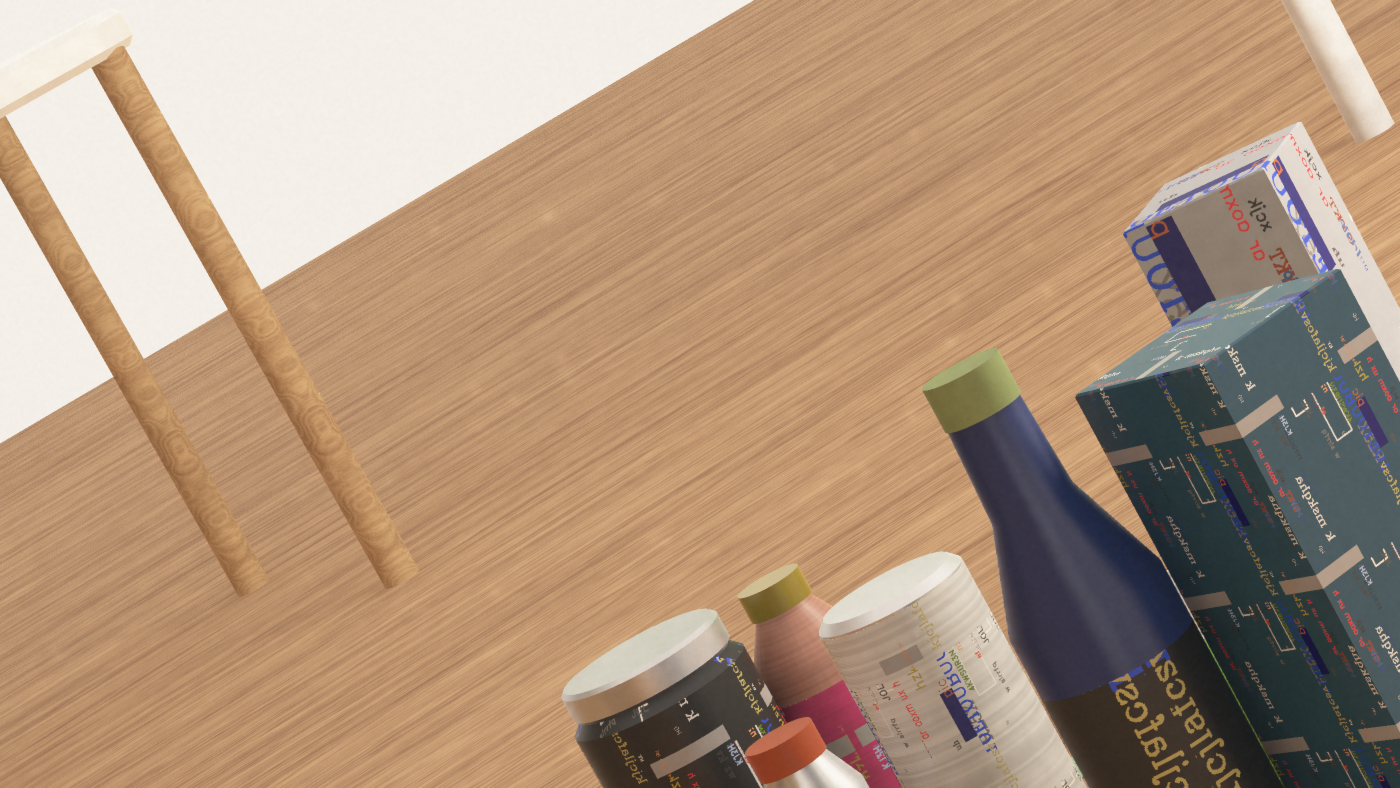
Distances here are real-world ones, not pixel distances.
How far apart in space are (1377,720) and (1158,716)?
7.5cm

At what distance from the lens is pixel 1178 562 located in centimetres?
169.5

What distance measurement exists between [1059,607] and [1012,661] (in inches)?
11.82

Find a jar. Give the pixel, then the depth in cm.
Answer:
[672, 708], 204.3 cm

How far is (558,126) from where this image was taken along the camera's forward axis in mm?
6496

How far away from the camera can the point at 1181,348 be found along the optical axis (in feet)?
5.484

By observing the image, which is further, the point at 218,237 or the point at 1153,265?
the point at 218,237

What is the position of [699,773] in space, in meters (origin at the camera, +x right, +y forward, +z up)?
(0.000, 2.047, -0.160)

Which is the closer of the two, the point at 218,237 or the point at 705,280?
the point at 218,237

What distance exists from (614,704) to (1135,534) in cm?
45.1

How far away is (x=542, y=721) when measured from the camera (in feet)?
9.019

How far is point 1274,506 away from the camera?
1.637m

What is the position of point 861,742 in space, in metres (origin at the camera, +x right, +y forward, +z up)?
(0.070, 2.100, -0.151)

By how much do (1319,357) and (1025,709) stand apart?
347 millimetres

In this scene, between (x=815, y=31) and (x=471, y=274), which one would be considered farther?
(x=815, y=31)

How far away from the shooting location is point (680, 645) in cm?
204.9

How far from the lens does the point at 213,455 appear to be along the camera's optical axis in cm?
491.0

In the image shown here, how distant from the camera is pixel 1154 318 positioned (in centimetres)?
293.9
